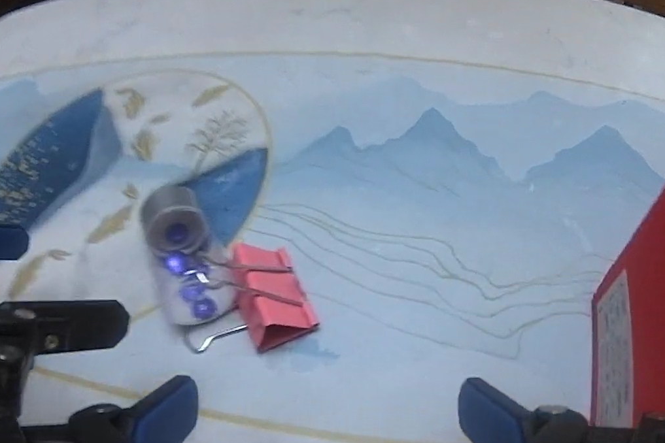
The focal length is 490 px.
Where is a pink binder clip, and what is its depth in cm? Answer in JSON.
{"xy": [274, 321], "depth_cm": 22.6}
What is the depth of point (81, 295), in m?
0.270
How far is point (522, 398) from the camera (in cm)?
22.1
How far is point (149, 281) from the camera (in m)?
0.272
